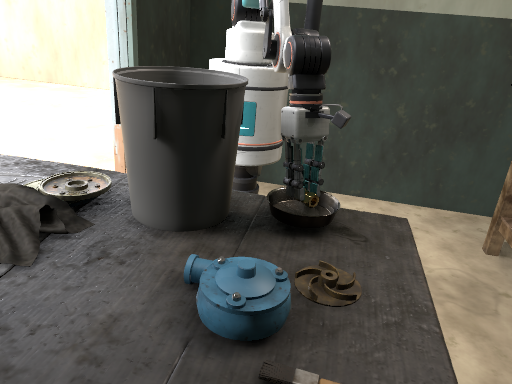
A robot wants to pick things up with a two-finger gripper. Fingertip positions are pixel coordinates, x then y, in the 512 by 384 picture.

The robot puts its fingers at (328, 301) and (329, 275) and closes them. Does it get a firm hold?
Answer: Yes

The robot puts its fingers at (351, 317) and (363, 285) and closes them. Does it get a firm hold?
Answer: No

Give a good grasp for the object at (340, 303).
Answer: [[349, 274], [351, 307]]

